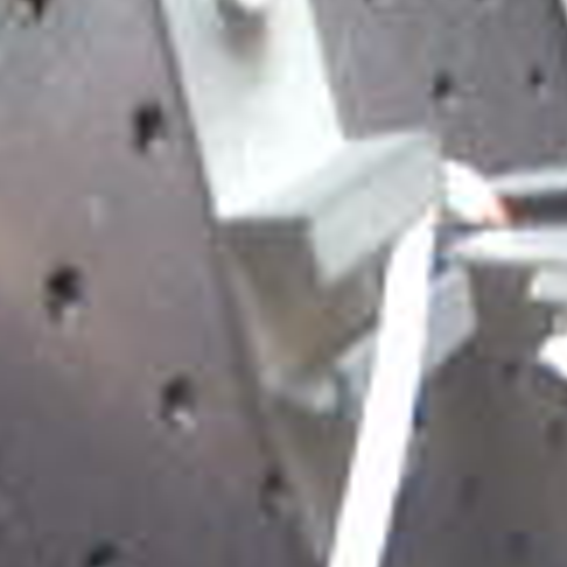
How far from the camera would you say pixel (x=556, y=507) is?
(A) 183 mm (B) 652 mm (C) 97 mm (D) 345 mm
A
Find the depth of pixel (x=297, y=94).
(A) 128 mm (B) 313 mm (C) 200 mm
A
In three-dimensional space, how far apart are pixel (x=297, y=94) and pixel (x=304, y=143)? (in millimeters)
7 mm
Tell me the distance between pixel (x=129, y=45) and pixel (x=556, y=507).
(A) 265 mm (B) 501 mm (C) 74 mm (D) 140 mm
D
